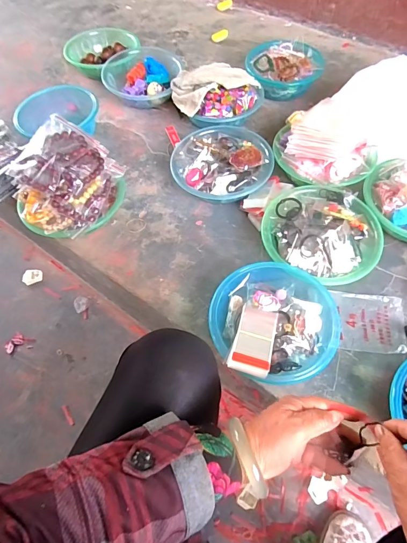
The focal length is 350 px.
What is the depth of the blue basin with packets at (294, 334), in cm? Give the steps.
Endpoints: (208, 323), (340, 323)
Real span ~ 24.5 cm
Span in pixels = 340 - 208 = 132 px
Distance from the camera = focal length * real span / span in pixels = 350 * 24.5 / 132 = 65.0 cm
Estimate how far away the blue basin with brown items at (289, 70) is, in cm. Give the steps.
Endpoints: (244, 66), (324, 66)
Real span ~ 24.1 cm
Span in pixels = 324 - 244 = 80 px
Distance from the camera = focal length * real span / span in pixels = 350 * 24.1 / 80 = 105.4 cm
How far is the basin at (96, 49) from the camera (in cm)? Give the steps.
Endpoints: (77, 69), (126, 30)
Real span ~ 20.5 cm
Span in pixels = sqrt((126 - 77)**2 + (69 - 30)**2) = 63 px
Distance from the camera = focal length * real span / span in pixels = 350 * 20.5 / 63 = 113.9 cm
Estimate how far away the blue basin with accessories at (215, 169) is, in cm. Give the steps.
Endpoints: (169, 164), (274, 164)
Real span ~ 25.7 cm
Span in pixels = 274 - 169 = 105 px
Distance from the camera = focal length * real span / span in pixels = 350 * 25.7 / 105 = 85.7 cm
